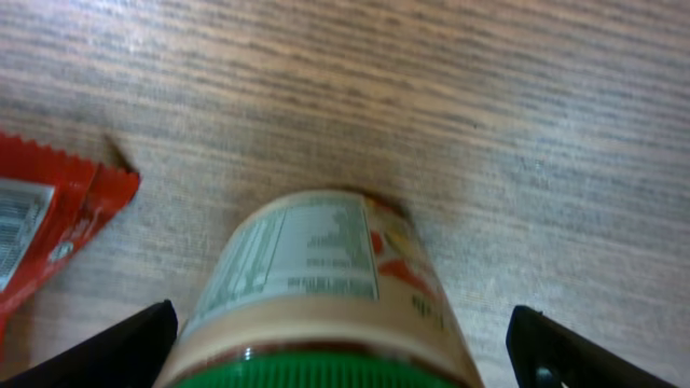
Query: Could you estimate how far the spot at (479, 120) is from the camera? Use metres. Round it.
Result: 0.10 m.
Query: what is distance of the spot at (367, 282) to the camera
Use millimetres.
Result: 64 mm.
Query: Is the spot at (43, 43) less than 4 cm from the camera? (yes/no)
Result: No.
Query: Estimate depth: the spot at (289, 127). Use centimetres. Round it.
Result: 10 cm.
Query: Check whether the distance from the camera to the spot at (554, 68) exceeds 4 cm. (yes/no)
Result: Yes.
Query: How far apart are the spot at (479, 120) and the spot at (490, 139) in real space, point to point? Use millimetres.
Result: 7 mm.
